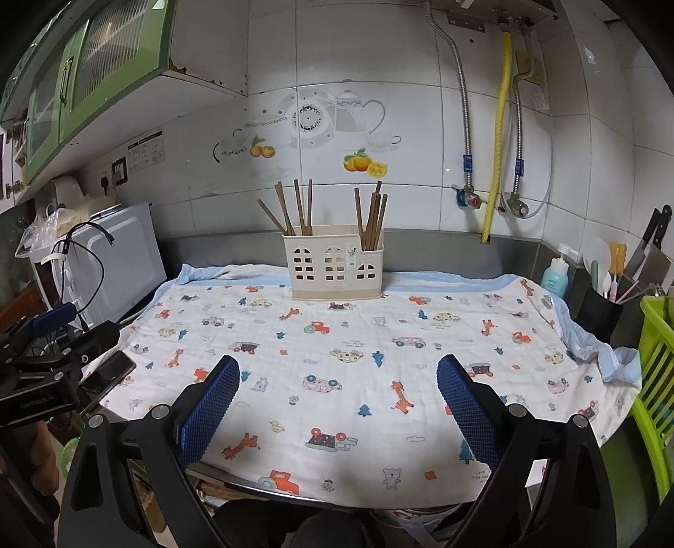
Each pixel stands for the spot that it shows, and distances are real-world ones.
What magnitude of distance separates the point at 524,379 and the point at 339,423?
0.944ft

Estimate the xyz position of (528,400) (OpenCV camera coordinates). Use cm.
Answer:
(27.6, 16.3, 26.9)

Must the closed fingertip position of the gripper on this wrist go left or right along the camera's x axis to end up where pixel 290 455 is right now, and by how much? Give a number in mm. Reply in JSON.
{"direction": "left", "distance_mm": 54}

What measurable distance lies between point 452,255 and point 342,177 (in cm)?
32.5

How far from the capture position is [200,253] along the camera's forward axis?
662 millimetres

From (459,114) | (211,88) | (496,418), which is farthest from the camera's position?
(459,114)

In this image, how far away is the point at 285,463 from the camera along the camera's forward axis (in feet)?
0.777

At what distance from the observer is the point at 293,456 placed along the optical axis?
0.246 meters

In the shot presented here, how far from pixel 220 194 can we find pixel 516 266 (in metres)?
0.816

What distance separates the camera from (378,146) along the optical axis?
0.518 m

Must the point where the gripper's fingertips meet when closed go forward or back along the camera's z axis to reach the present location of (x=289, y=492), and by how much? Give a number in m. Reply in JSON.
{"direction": "forward", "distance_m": 0.076}

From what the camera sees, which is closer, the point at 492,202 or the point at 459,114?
the point at 459,114

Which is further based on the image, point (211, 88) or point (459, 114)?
point (459, 114)

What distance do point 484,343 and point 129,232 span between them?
32.26 inches

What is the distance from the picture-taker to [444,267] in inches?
24.05

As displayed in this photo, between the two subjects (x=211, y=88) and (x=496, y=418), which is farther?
(x=211, y=88)

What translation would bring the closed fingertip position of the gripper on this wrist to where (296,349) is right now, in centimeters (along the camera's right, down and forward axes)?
(-6.7, 6.6, 28.3)

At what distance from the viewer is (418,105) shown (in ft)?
1.500

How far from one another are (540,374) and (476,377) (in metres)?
0.123

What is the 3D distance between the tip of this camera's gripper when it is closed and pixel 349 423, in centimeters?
20.5

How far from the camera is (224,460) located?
0.233 m

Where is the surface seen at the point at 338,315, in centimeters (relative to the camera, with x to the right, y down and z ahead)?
(0.4, 5.5, 49.1)

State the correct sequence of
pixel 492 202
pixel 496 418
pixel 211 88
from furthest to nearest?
pixel 492 202 > pixel 211 88 > pixel 496 418

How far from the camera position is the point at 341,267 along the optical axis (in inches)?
19.95

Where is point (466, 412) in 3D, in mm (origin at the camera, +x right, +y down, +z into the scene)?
(50, 48, 82)

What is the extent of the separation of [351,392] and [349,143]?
0.503m

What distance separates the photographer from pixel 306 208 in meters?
0.604
